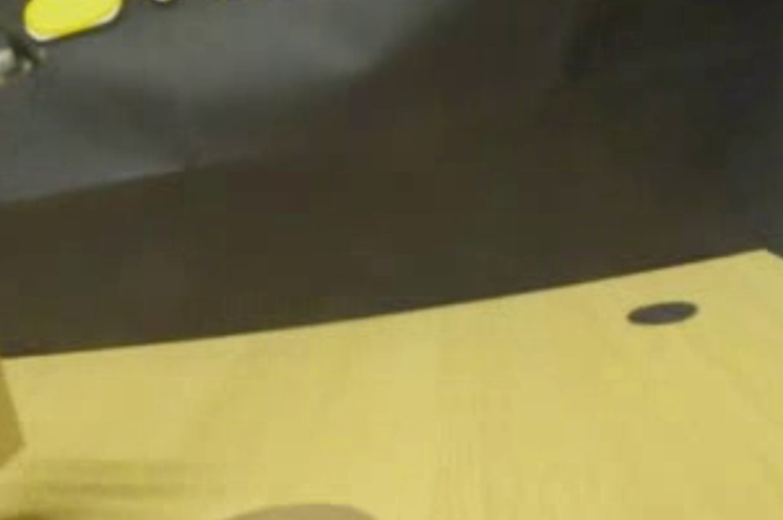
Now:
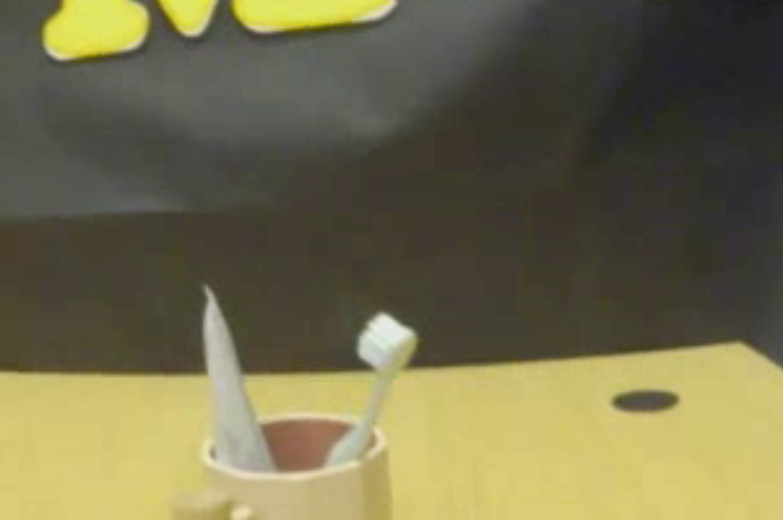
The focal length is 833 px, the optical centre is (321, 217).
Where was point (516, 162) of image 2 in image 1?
[503, 87]
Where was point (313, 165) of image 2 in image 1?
[300, 112]
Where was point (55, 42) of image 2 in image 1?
[36, 25]
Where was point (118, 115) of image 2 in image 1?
[103, 87]
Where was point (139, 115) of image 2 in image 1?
[123, 84]
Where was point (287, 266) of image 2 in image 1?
[284, 216]
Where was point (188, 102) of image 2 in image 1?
[169, 65]
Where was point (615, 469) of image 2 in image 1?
[635, 389]
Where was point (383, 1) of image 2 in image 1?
out of view
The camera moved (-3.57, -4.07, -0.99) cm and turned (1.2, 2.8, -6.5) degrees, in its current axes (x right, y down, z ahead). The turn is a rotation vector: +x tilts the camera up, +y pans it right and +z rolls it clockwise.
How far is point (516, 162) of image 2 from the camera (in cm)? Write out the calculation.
In image 1: (503, 87)
Lens distortion: too large to triangulate
Depth ≈ 70.8 cm
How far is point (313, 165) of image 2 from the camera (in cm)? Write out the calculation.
In image 1: (300, 112)
Lens distortion: too large to triangulate
Depth ≈ 73.8 cm
